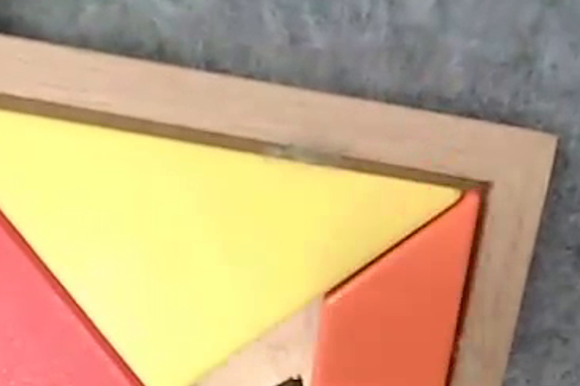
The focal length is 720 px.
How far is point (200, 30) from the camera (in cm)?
13.2
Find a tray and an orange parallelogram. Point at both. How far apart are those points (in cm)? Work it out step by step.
Tray: pixel (507, 307), depth ≈ 13.6 cm
Orange parallelogram: pixel (387, 355), depth ≈ 13.7 cm
Gap in the image plane ≈ 2.4 cm
Depth gap = 13.7 − 13.6 = 0.1 cm
Total distance = √(gap in the image plane² + depth gap²) = √(2.4² + 0.1²) = 2.4 cm
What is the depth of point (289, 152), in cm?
13.1
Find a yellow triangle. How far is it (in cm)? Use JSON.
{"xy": [197, 238], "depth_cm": 13.2}
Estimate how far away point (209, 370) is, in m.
0.141
